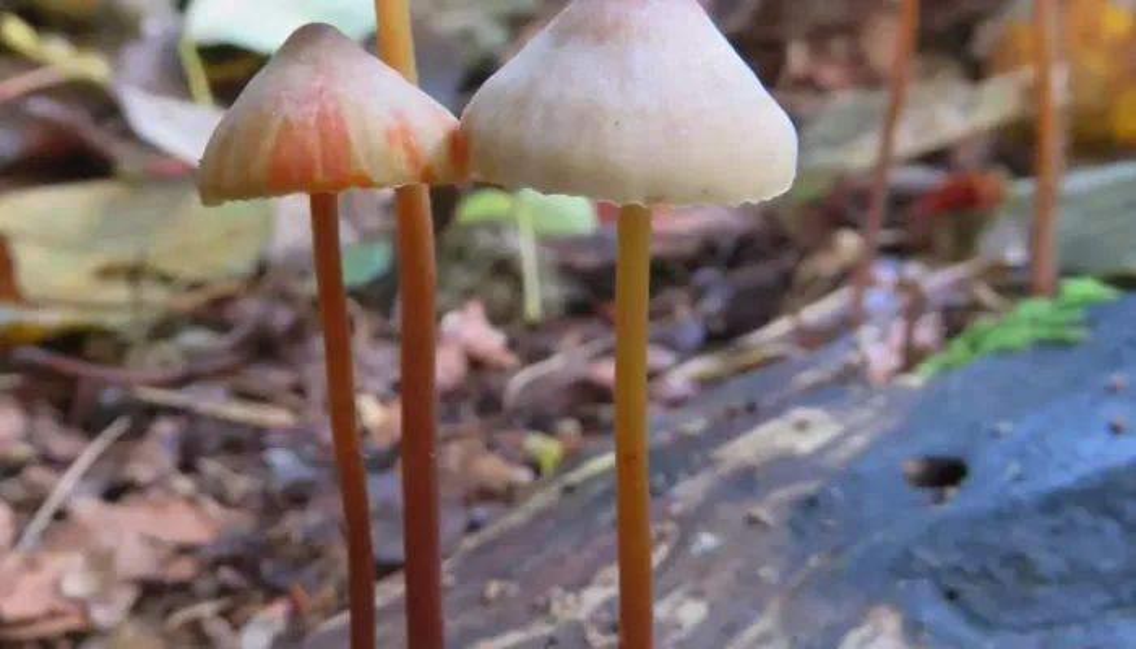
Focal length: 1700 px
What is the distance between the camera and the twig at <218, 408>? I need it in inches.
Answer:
roughly 8.2 inches
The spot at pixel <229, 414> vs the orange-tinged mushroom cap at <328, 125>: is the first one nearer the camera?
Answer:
no
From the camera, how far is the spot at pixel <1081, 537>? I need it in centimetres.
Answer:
roughly 15.2 centimetres
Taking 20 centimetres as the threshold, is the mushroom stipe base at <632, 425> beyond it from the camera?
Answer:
no
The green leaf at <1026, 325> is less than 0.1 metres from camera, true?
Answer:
no
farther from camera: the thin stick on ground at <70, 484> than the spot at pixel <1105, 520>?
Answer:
yes
